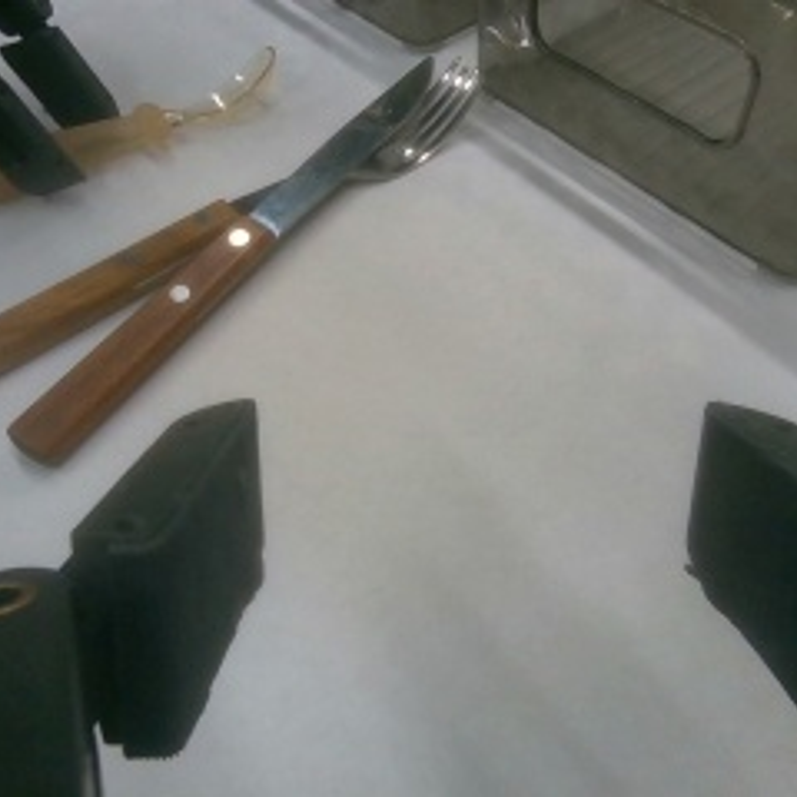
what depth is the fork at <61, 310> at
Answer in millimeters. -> 219 mm
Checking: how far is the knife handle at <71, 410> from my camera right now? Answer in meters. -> 0.197 m
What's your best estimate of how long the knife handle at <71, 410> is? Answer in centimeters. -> 9.5 cm
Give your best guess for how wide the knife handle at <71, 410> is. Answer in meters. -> 0.016 m
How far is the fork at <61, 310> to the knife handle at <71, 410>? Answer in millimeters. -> 39 mm
